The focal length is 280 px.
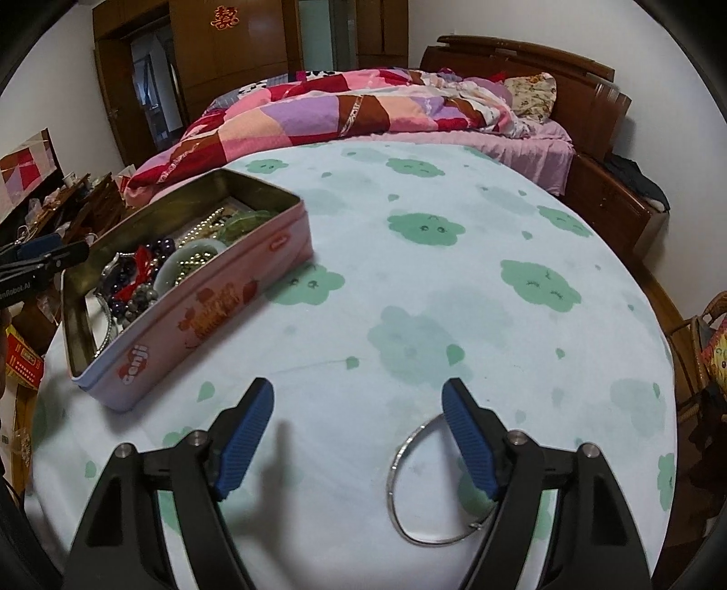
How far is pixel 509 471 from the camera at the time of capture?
61 mm

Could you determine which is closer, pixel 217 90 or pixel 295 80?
pixel 295 80

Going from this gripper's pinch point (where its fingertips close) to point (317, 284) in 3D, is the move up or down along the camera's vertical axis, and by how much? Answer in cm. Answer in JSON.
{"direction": "up", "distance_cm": 5.4}

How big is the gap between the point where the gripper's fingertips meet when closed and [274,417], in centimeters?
4.8

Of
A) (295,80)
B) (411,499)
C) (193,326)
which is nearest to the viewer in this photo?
(411,499)

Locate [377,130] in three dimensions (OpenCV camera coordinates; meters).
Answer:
(0.078, -0.616, 0.808)

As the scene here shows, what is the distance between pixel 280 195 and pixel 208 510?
0.687ft

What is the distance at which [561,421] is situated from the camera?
117 millimetres

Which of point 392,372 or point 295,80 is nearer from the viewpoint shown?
point 392,372

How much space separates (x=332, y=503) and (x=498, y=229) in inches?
9.63

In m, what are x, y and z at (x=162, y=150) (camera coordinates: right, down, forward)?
(-2.830, -2.345, 2.853)

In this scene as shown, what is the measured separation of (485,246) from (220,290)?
0.202 m

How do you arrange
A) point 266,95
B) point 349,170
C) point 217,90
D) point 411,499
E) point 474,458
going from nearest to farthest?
point 474,458
point 411,499
point 349,170
point 266,95
point 217,90

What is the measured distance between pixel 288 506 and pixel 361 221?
0.220 metres

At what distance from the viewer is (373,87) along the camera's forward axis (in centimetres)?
91.7

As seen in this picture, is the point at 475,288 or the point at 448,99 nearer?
the point at 475,288

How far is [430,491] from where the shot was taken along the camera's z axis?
4.23 inches

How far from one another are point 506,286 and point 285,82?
2.079 m

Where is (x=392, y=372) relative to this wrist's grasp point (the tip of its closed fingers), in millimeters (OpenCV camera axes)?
(20, -2, 20)

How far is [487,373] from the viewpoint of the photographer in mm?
144

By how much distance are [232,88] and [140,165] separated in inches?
59.41

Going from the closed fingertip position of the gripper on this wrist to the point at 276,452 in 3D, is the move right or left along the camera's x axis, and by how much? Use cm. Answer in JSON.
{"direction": "left", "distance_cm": 4.1}

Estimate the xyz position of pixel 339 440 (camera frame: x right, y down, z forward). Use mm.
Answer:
(-8, 65, 127)

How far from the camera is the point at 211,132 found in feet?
2.437

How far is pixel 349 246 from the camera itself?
217 millimetres

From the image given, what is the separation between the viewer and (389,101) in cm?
82.4

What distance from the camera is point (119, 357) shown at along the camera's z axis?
0.112 meters
